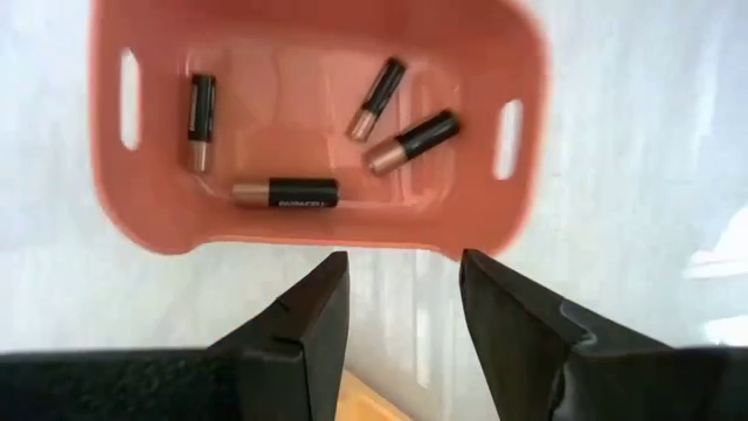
Suppose the picture is drawn on a screen starting at its top row. Which shows up first, the black-and-copper Duracell battery at pixel (390, 74) or the stray Duracell battery at pixel (276, 192)?
the black-and-copper Duracell battery

Taking error as where the robot ended minus where it should be, in image x increasing rightward: if it should be at the stray Duracell battery at pixel (276, 192) but ended at the black-and-copper Duracell battery at pixel (390, 74), is the error negative or positive?
positive

